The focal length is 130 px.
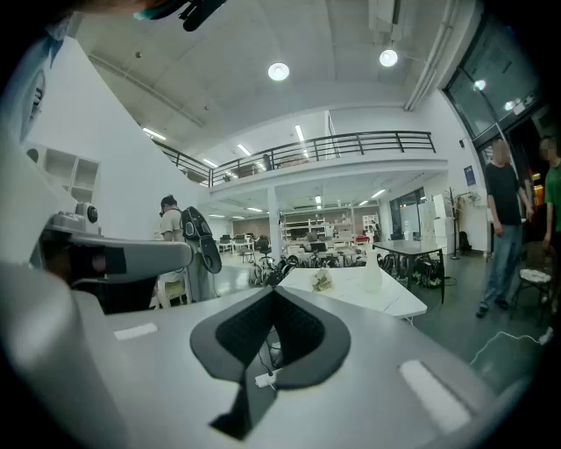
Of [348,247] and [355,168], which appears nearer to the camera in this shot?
[355,168]

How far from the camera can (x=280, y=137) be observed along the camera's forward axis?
5.640 m

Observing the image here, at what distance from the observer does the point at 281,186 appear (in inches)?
145.77

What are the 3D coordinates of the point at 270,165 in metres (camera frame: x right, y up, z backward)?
(-0.246, 1.773, -4.005)

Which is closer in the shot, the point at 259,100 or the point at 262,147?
the point at 259,100

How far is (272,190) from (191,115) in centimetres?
463.3

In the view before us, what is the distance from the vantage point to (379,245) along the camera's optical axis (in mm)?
1748

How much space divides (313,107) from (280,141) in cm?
279.4

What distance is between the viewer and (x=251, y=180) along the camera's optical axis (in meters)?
3.806

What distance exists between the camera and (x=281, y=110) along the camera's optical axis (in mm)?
3626

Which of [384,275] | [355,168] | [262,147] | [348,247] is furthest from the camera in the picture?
[262,147]

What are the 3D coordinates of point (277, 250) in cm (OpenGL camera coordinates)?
(-2.1, -77.3, -345.6)

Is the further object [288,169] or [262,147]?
[262,147]

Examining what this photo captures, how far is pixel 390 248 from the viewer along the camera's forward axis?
4.749 ft

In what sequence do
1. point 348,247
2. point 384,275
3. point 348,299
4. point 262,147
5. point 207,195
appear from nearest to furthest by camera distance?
point 348,299 < point 384,275 < point 348,247 < point 207,195 < point 262,147

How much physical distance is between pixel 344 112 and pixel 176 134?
22.283ft

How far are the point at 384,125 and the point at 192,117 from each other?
22.230ft

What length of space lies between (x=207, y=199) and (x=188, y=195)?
2587mm

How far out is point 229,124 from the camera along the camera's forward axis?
419.3cm

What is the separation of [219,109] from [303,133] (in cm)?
371.7

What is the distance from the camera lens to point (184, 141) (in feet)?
15.714

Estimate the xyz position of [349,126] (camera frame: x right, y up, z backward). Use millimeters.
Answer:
(2159, 2872, -3237)

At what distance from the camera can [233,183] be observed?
4040 mm
